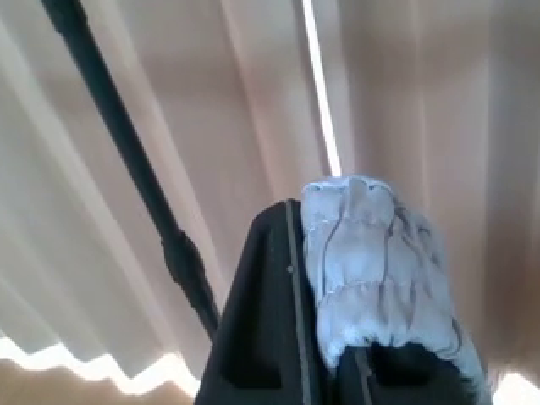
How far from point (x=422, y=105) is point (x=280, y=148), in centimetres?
20.9 centimetres
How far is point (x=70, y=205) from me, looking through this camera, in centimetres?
100.6 centimetres
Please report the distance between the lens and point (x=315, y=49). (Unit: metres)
0.655 metres
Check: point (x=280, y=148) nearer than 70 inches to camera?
yes
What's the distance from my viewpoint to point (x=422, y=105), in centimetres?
71.0 centimetres
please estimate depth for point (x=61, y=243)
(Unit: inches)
43.0 inches
